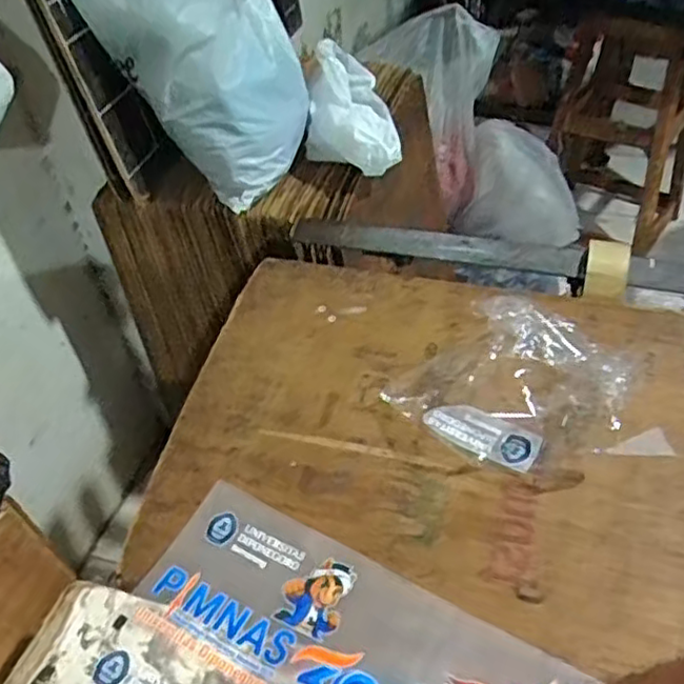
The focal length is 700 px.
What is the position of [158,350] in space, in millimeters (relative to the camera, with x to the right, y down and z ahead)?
(-353, 17, 1346)

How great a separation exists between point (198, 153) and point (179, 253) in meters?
0.196

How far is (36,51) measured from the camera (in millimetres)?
1137

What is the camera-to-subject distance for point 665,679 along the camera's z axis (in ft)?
1.270

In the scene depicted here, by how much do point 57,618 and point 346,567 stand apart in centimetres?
27.9

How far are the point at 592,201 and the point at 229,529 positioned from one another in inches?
80.42

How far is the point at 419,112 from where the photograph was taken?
59.89 inches

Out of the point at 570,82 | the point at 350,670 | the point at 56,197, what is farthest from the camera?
the point at 570,82

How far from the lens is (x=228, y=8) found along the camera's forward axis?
0.992 metres

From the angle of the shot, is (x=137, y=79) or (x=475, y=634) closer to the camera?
(x=475, y=634)

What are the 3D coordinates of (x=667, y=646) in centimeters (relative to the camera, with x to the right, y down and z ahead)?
(28.0, 26.2, 60.1)

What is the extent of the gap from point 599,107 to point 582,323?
1.572 metres

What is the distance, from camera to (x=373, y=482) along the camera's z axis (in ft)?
2.377

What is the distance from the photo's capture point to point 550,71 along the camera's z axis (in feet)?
8.044

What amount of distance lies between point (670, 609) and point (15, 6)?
1210 mm

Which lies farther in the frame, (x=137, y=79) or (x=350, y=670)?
(x=137, y=79)

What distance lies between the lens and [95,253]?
55.71 inches

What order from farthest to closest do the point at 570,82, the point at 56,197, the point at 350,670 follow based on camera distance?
1. the point at 570,82
2. the point at 56,197
3. the point at 350,670

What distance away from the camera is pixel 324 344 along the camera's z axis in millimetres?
834

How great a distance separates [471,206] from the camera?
1849mm

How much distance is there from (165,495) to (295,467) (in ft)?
0.457

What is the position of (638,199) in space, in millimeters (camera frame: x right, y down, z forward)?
(994, -478, 2348)
